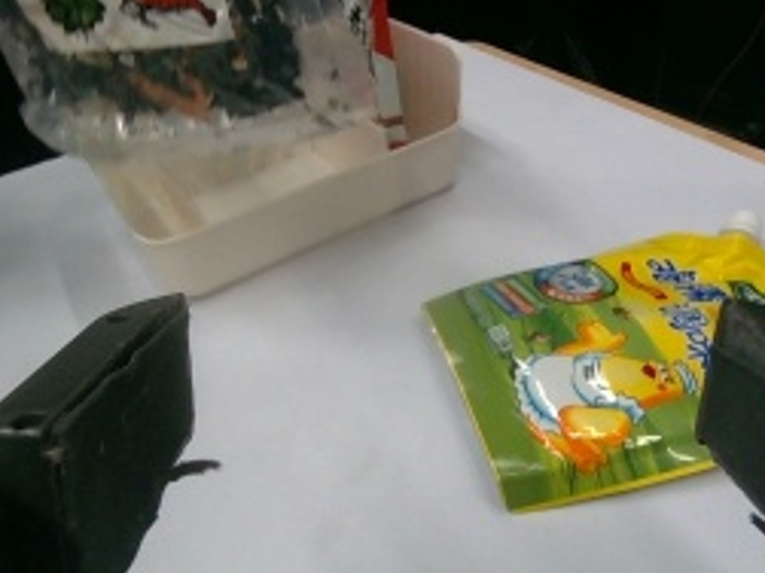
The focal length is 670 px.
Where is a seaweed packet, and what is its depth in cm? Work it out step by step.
Location: (178, 41)
Endpoints: (4, 48), (358, 48)
Size in the image = 358 - 4 = 354 px
Real size: about 16.0 cm
Distance from the camera = focal length * real size / size in the image = 670 * 16.0 / 354 = 30.3 cm
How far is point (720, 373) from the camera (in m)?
0.090
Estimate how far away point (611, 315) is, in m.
0.317
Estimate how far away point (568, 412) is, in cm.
28.2
